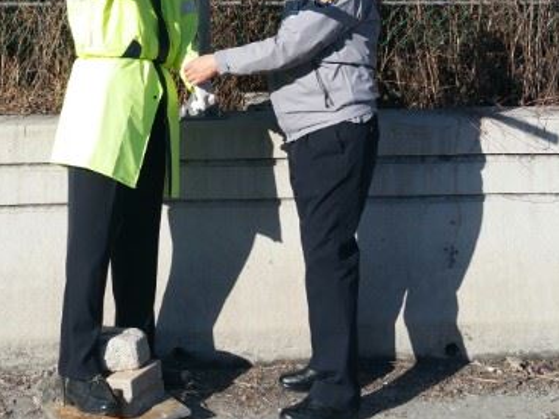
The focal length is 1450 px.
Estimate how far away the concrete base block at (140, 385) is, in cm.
507.4
